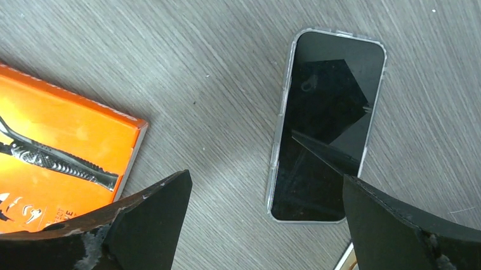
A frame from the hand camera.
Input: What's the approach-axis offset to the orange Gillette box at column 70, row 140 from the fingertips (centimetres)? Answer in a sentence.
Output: Counting only the direction the gripper points, the orange Gillette box at column 70, row 140 is ahead of the jaw tips by 2.8 centimetres.
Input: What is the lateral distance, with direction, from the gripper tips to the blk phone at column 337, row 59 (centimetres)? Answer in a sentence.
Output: With respect to the gripper tips, the lateral displacement of the blk phone at column 337, row 59 is 5.1 centimetres to the right.
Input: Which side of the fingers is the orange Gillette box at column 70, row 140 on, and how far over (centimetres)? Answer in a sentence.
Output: Seen from the wrist camera, the orange Gillette box at column 70, row 140 is offset from the fingertips by 12.1 centimetres to the left.
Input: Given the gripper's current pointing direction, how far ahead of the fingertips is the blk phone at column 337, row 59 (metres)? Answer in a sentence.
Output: Only counting the approach direction, the blk phone at column 337, row 59 is forward of the fingertip plane by 0.092 metres.
